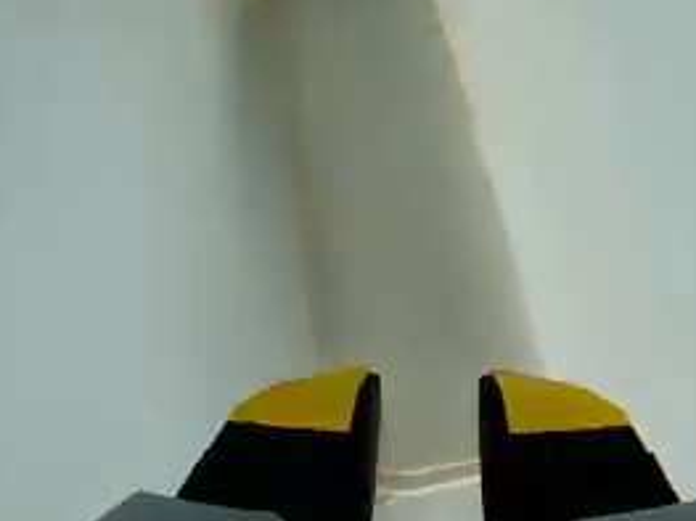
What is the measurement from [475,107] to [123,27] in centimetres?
15.9

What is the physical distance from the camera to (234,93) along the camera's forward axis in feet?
0.672

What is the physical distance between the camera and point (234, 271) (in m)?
0.187

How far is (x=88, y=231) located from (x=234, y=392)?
0.269 feet

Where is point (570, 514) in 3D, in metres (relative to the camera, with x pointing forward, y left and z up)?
(0.070, -0.029, -0.038)

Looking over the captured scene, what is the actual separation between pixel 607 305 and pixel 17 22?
296mm

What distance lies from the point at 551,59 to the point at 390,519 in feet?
0.569

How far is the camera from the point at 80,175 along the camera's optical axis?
0.204 meters

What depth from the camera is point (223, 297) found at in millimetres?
185

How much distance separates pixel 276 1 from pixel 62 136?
0.353 ft

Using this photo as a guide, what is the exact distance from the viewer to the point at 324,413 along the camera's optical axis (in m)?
0.097

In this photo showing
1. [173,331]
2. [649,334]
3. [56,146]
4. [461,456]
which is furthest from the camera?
[56,146]

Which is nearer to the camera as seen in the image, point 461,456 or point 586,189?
point 461,456

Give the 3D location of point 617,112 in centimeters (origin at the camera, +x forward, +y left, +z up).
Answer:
(18.3, -9.9, 5.2)

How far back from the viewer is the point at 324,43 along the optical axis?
0.604 ft

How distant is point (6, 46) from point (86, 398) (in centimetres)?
17.7

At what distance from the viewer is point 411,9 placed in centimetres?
18.0

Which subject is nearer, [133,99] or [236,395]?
[236,395]

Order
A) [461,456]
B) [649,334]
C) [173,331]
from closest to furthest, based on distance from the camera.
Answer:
[461,456], [649,334], [173,331]

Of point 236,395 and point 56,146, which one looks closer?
point 236,395

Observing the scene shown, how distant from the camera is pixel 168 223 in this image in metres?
0.194

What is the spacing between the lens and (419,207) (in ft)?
0.540

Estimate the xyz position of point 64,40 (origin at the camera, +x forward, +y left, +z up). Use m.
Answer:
(0.225, 0.138, 0.093)
